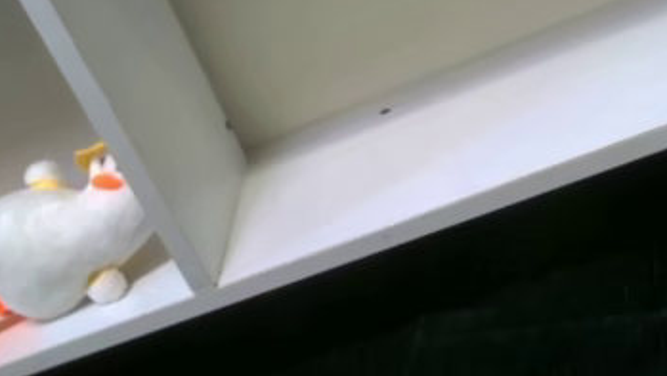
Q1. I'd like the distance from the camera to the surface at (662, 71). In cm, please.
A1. About 34.7 centimetres.

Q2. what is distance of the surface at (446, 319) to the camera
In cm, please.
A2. The camera is 36.9 centimetres from the surface at (446, 319).

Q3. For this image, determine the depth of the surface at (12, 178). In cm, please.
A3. It's 46.2 centimetres away.

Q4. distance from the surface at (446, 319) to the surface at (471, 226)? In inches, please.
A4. It's about 3.4 inches.

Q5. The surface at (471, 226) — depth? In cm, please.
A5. Around 43.2 centimetres.

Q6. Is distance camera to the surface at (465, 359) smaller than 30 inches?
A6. yes

